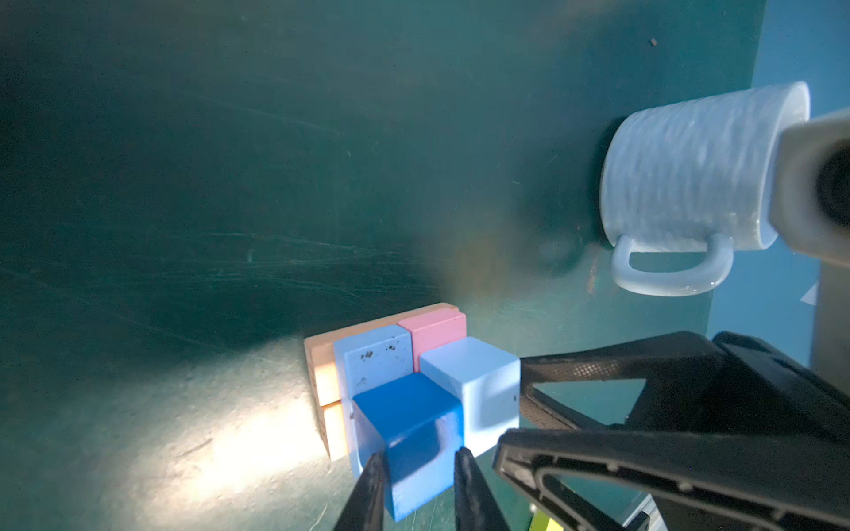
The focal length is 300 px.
Which direction, right or left, should a viewer glance to move from the mug over to the dark blue cube @ (x=408, y=417) in this picture?

Left.

From the camera's perspective, is 'to the left of the mug' a wrong description of where the dark blue cube @ (x=408, y=417) is?

No.

Suppose you list the objects from nearest to farthest relative to the camera. Is the light-blue cube @ (x=473, y=369) listed later than the mug?

No.

If a fog effect that thickens with distance were added to this image, which of the light-blue cube @ (x=473, y=369) or the mug would look more washed out?

The mug.

